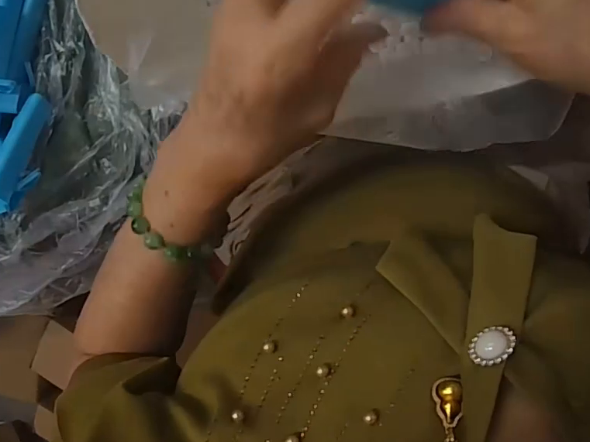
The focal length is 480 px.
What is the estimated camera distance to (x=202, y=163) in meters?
0.223

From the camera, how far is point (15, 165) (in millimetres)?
323

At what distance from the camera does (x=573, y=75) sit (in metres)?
0.175

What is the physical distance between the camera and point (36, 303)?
0.452 metres

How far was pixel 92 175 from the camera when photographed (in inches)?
14.79

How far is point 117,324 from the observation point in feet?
0.935

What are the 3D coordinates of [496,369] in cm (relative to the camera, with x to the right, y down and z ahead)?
(8.0, 6.2, 17.5)

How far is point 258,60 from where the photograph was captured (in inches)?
6.93

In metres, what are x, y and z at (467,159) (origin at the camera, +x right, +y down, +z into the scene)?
(0.133, -0.045, 0.350)

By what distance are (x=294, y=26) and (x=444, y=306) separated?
0.138 metres

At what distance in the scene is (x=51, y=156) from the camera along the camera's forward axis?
1.181ft

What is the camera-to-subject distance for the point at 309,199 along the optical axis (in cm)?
36.0

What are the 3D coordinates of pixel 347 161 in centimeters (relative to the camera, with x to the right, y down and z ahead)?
(4.3, -4.8, 38.4)
